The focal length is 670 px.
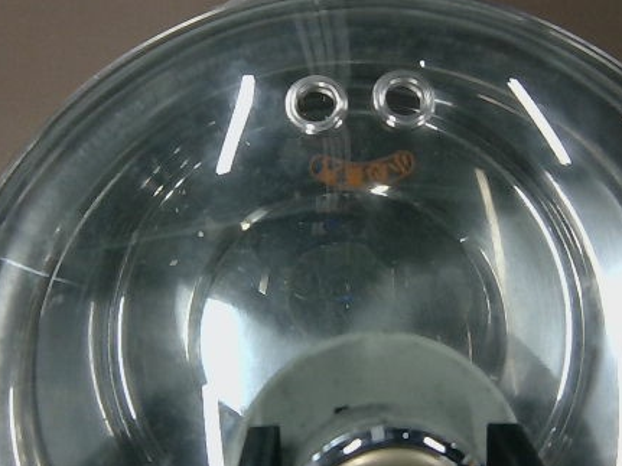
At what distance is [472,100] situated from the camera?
0.205 m

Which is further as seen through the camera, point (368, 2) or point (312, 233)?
point (312, 233)

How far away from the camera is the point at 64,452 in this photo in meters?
0.210

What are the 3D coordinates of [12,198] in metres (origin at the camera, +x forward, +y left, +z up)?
(0.186, 0.081, 0.010)

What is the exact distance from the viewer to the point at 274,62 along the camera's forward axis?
201mm

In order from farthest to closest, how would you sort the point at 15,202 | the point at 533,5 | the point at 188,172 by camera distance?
the point at 533,5 > the point at 188,172 > the point at 15,202

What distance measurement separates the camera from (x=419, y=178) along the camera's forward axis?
22.5 cm

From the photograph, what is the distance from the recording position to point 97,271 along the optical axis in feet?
0.696

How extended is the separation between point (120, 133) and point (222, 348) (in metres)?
0.083

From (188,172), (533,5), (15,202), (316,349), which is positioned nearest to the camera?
(316,349)

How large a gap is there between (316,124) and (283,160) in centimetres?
1.7

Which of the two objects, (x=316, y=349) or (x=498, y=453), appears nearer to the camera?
(x=498, y=453)

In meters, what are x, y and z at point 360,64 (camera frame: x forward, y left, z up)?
(0.202, -0.015, 0.051)

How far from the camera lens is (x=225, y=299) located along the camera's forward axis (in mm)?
233

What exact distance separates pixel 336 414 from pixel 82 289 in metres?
0.100

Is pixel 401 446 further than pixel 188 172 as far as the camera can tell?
No

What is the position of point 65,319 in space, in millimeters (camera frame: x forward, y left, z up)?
(209, 75, -26)

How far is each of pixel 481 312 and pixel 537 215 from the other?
1.73 inches

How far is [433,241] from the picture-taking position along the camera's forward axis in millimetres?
235

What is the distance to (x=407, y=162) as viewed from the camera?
8.75 inches

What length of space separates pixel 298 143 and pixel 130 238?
0.062m

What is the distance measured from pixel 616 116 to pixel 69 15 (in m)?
0.245

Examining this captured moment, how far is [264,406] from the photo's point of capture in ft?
0.524
